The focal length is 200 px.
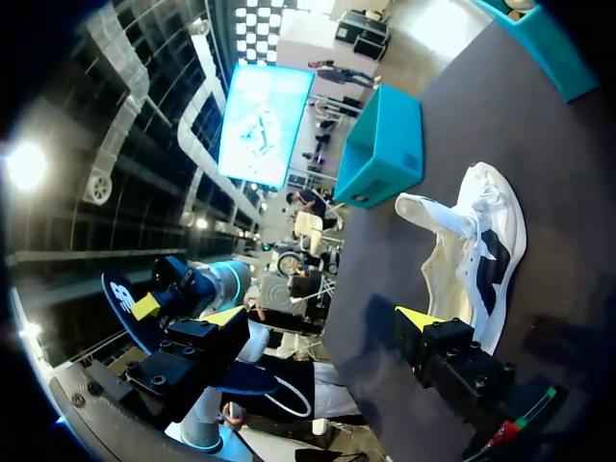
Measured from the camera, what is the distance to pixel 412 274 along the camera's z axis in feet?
1.364

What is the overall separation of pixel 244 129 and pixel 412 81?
2307mm

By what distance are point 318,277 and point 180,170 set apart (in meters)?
4.729

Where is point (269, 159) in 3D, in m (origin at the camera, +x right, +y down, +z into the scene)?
(-0.429, -0.644, 1.568)

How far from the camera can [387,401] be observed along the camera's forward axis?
32.5 cm

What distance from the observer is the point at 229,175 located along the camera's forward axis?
5.354 feet

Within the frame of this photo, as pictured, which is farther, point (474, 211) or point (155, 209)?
point (155, 209)

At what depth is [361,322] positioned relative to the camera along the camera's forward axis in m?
0.590

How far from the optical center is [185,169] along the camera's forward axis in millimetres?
4521

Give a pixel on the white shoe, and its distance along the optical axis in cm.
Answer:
(480, 241), 17.1 cm

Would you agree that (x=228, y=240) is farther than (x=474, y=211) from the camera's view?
Yes

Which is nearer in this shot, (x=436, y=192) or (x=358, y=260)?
(x=436, y=192)

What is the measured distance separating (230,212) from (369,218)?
7045 millimetres

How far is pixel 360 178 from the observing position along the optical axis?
526 mm

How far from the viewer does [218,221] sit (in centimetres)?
652.6

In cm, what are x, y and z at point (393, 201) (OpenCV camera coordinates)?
(21.8, -10.6, 58.4)

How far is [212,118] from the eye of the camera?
4.683 m

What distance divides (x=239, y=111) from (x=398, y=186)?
1.442m
